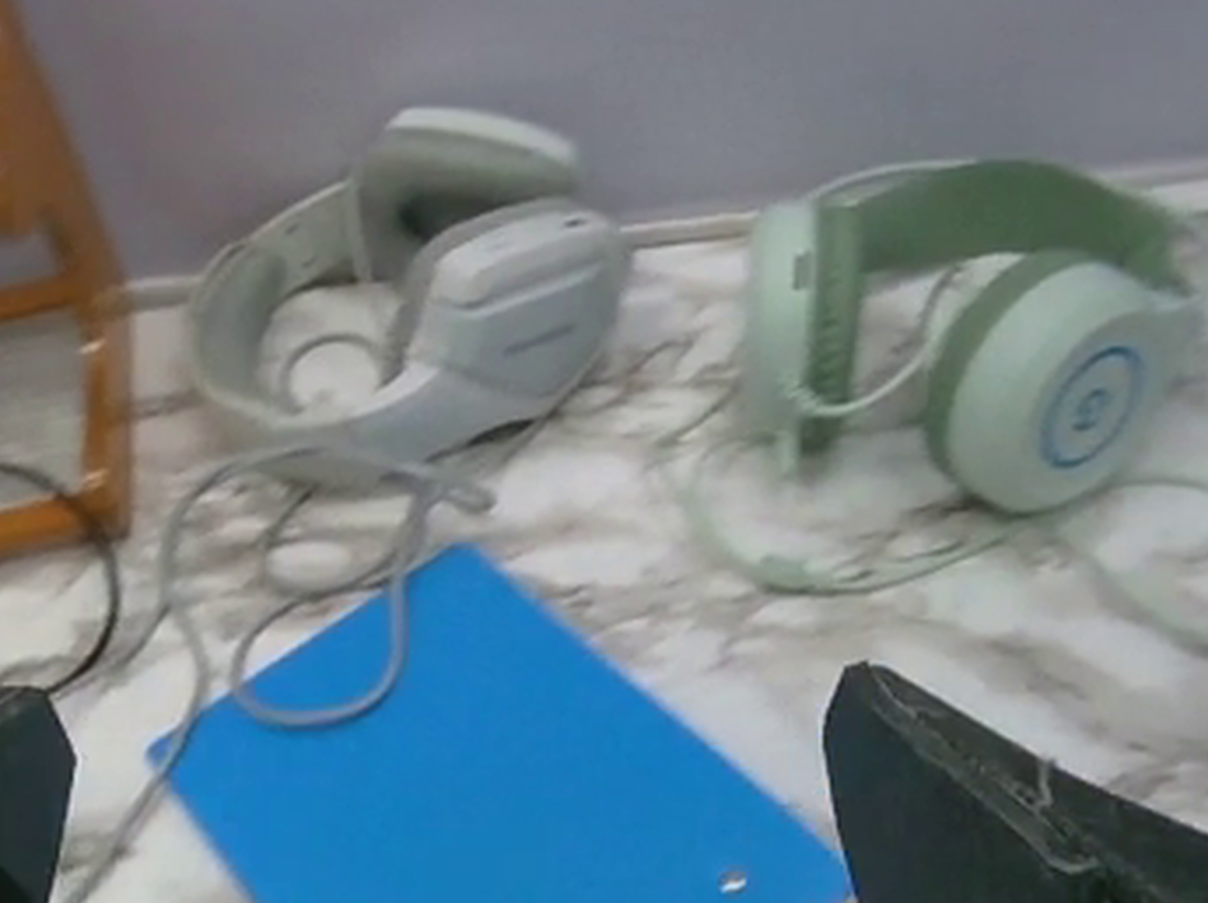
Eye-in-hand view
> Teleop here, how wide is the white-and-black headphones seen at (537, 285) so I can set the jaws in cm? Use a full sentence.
The real-world width of the white-and-black headphones seen at (537, 285) is close to 20.2 cm.
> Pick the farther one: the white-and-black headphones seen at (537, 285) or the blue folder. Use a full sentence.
Of the two, the white-and-black headphones seen at (537, 285) and the blue folder, the farther is the white-and-black headphones.
